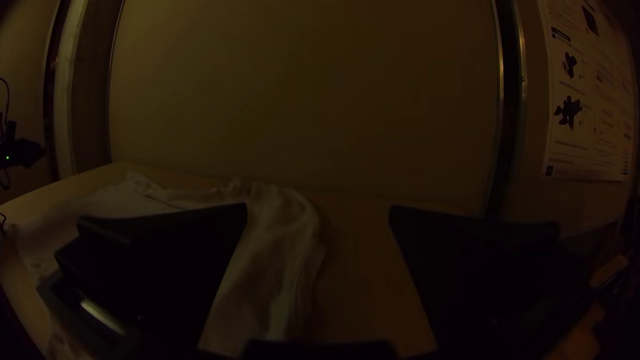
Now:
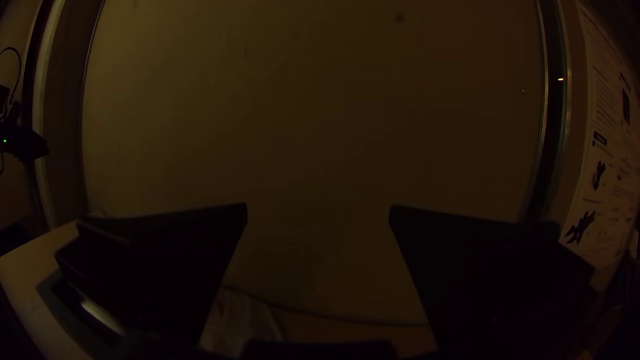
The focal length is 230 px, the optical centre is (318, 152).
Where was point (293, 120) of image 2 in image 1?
[306, 23]
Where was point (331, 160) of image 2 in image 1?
[335, 44]
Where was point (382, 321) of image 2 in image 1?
[403, 198]
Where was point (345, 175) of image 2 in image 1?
[347, 52]
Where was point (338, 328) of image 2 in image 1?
[362, 201]
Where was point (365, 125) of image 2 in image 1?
[355, 19]
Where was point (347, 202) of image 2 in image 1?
[352, 72]
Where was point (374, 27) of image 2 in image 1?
out of view
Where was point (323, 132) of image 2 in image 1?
[328, 27]
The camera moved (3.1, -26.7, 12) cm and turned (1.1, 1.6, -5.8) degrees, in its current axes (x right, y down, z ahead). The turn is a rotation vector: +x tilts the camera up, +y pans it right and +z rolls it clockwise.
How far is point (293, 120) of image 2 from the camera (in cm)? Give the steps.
In image 1: (306, 23)
Lens distortion: too large to triangulate
Depth: about 41.1 cm
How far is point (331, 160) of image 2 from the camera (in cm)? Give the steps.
In image 1: (335, 44)
Lens distortion: too large to triangulate
Depth: about 40.9 cm
